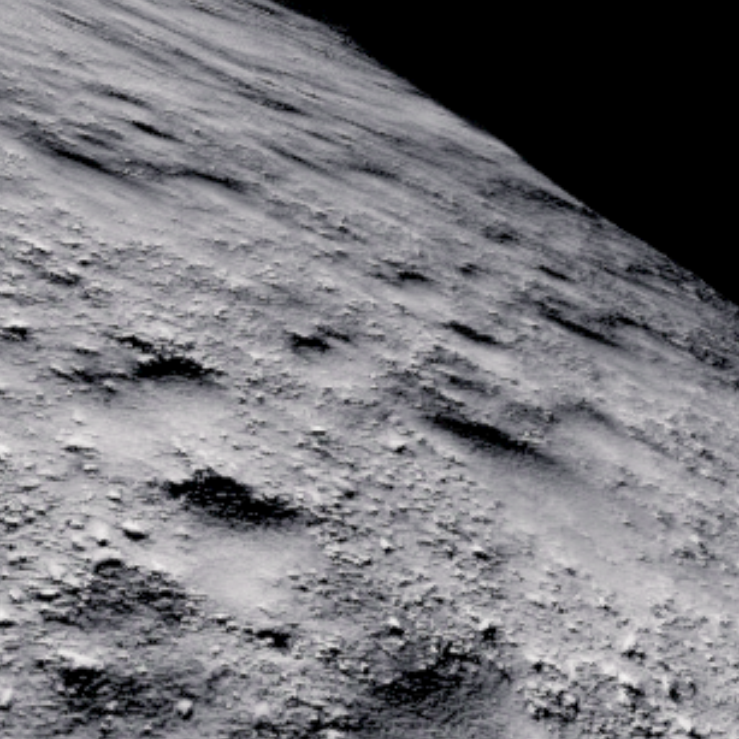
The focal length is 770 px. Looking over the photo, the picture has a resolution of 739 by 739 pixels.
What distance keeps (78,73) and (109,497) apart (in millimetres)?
7255

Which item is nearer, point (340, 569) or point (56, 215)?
point (340, 569)

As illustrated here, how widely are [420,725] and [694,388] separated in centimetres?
734

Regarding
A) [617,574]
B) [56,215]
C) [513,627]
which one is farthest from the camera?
[56,215]

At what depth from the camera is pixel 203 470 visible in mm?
3681

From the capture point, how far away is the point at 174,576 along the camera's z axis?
9.95 ft

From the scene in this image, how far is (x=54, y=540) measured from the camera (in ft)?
9.40

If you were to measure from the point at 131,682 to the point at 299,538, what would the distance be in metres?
1.20

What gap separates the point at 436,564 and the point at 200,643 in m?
1.51

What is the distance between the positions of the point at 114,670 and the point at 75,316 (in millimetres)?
2315

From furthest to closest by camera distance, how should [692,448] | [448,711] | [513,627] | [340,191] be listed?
[340,191]
[692,448]
[513,627]
[448,711]

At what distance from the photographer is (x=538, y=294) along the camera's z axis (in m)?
9.80

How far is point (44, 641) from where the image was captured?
250cm

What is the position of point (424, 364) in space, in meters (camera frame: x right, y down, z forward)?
(0.40, -0.05, 6.17)

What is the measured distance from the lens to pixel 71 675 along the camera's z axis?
246cm

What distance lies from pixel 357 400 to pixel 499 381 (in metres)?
1.92

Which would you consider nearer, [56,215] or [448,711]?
[448,711]

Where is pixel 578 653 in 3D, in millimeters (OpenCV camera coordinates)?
(986, 1366, 3984)

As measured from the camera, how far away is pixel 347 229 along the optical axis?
838cm

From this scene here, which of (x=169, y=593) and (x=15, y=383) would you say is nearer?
(x=169, y=593)

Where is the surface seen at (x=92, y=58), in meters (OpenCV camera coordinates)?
(-3.68, -4.12, 9.60)

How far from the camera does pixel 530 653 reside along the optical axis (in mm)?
3789

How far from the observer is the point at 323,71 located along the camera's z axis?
53.5 feet
